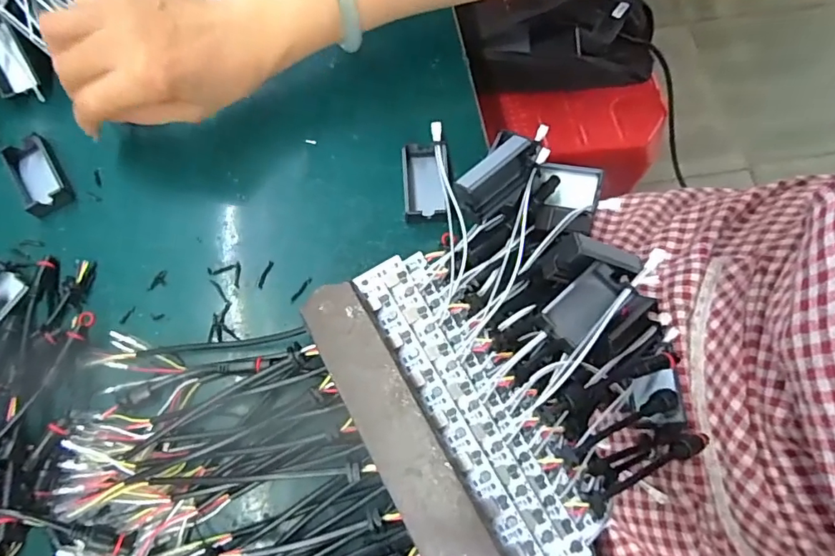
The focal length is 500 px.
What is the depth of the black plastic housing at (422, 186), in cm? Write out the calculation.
Edge pixels: (425, 145), (428, 219)
Actual size ≈ 5.0 cm
Apparent size = sqrt((428 - 425)^2 + (219 - 145)^2) = 74 px
Depth = focal length * actual size / apparent size = 500 * 5.0 / 74 = 33.8 cm
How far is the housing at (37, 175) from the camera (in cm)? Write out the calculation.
Edge pixels: (23, 139), (58, 208)
Actual size ≈ 5.4 cm
Apparent size = sqrt((58 - 23)^2 + (208 - 139)^2) = 77 px
Depth = focal length * actual size / apparent size = 500 * 5.4 / 77 = 35.1 cm
